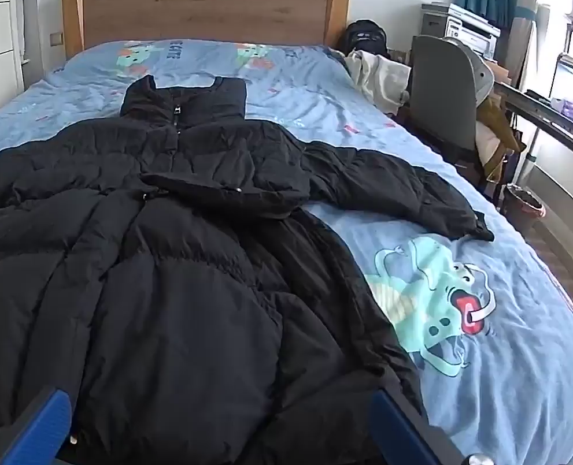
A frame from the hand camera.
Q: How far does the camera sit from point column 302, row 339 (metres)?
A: 0.296 metres
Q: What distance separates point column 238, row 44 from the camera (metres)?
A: 1.597 metres
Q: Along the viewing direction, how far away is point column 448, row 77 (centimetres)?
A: 130.1 centimetres
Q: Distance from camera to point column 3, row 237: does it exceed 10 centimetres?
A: Yes
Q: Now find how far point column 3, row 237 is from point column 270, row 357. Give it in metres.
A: 0.313 metres
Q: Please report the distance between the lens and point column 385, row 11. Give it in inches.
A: 70.6 inches
